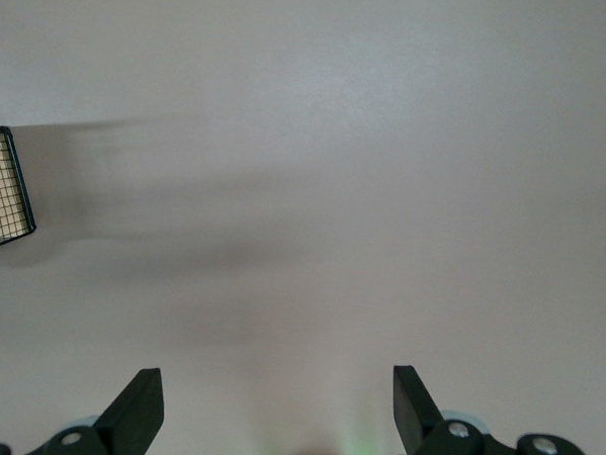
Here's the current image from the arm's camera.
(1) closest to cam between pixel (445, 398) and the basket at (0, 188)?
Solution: Looks like the basket at (0, 188).
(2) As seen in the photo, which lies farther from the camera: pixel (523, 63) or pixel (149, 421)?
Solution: Pixel (523, 63), I'd say.
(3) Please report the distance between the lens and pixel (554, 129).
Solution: It's roughly 22.7 inches from the lens.
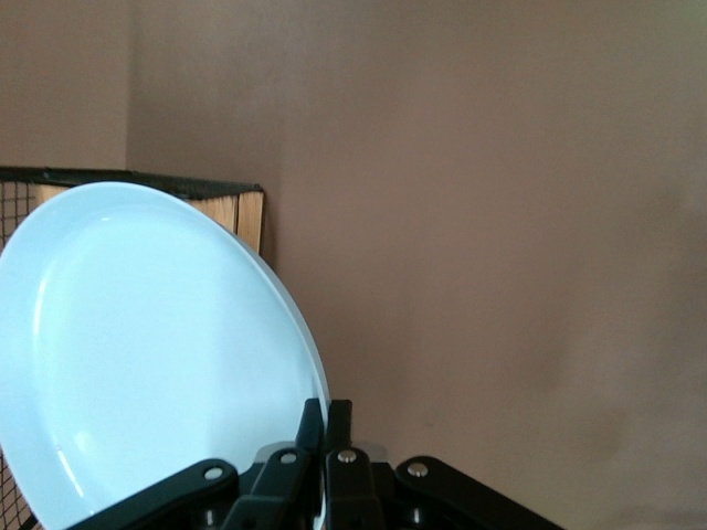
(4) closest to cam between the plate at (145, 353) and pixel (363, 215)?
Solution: Looks like the plate at (145, 353).
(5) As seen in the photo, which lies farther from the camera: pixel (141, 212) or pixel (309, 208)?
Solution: Pixel (309, 208), I'd say.
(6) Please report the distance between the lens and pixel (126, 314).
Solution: It's roughly 7.4 inches from the lens.
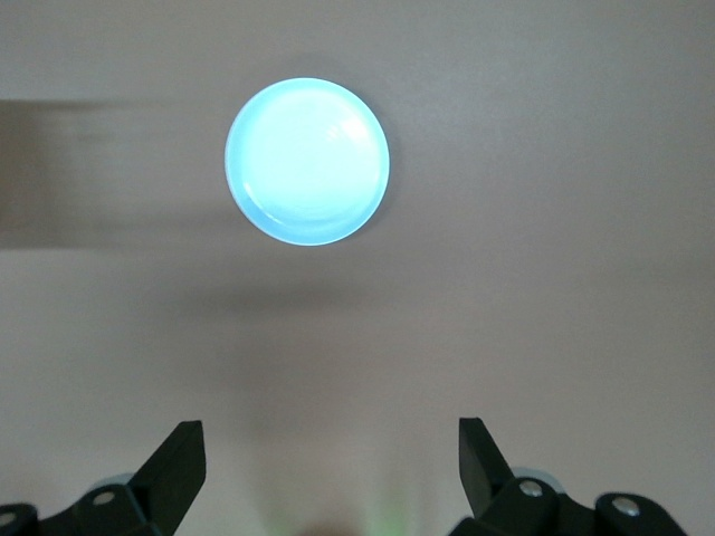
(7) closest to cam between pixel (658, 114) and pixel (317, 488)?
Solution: Looks like pixel (658, 114).
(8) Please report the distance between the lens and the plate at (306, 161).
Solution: It's roughly 19.8 inches from the lens.
